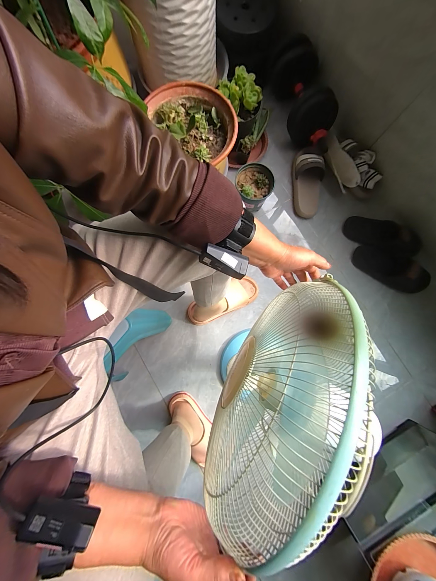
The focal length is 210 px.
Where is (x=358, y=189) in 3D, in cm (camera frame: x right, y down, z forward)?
(55.0, -39.5, 81.3)

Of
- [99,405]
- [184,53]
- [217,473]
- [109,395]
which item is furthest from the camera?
[184,53]

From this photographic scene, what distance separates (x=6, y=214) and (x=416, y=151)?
1051 millimetres

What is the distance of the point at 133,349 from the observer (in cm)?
76.8

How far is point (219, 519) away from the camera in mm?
296

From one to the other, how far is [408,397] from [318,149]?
0.98 m

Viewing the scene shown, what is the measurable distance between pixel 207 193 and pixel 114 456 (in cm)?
43.6

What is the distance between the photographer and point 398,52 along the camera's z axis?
2.063 feet

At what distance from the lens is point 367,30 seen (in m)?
0.67

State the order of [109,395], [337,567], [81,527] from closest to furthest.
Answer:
1. [81,527]
2. [109,395]
3. [337,567]

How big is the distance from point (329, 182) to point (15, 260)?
988 millimetres

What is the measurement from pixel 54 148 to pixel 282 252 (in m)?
0.30

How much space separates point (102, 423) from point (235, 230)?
391 mm

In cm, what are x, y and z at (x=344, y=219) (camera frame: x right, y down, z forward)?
(50.7, -28.5, 83.9)

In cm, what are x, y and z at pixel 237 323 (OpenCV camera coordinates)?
(7.2, 11.8, 78.0)

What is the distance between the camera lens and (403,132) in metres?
0.68

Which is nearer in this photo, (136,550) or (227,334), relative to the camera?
(136,550)

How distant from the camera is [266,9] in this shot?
0.72 metres

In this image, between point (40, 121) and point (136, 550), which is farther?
point (136, 550)

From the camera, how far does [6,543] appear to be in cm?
22.7

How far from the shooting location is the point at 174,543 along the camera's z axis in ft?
0.85

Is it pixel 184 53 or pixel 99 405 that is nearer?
pixel 99 405

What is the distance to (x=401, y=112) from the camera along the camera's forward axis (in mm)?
659
